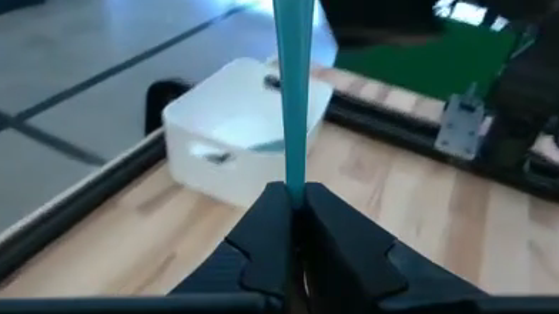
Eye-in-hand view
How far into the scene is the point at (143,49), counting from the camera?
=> The estimated depth of the point at (143,49) from the camera is 282.6 cm.
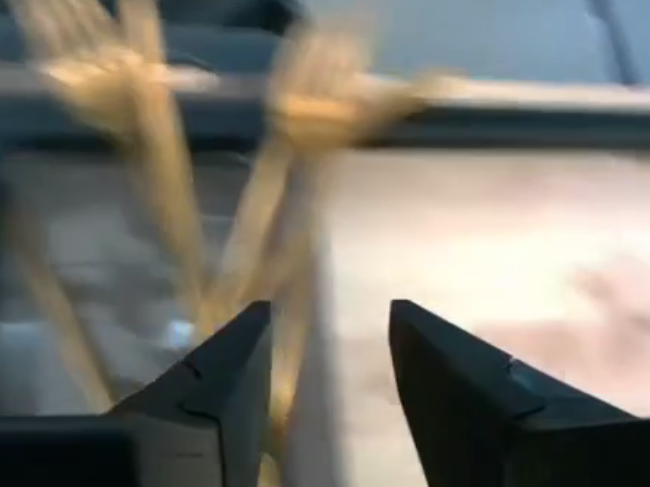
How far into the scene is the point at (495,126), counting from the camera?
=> The estimated depth of the point at (495,126) from the camera is 26.5 cm.
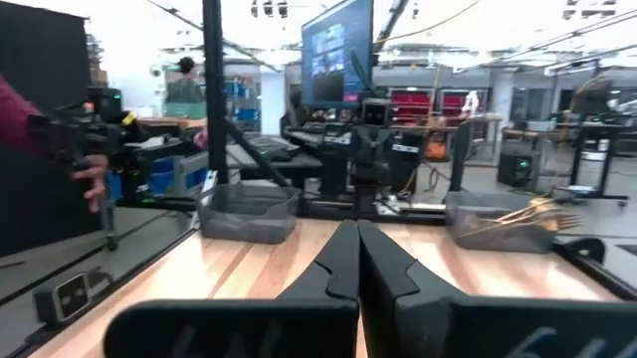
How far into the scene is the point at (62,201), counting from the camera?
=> The estimated depth of the point at (62,201) from the camera is 260.9 cm.
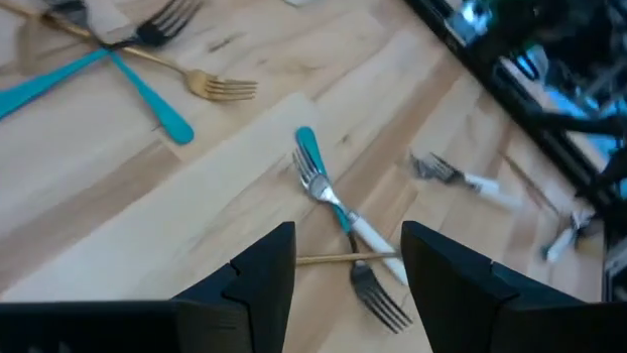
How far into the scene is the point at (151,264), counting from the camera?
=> The estimated depth of the point at (151,264) from the camera is 22.2 cm.
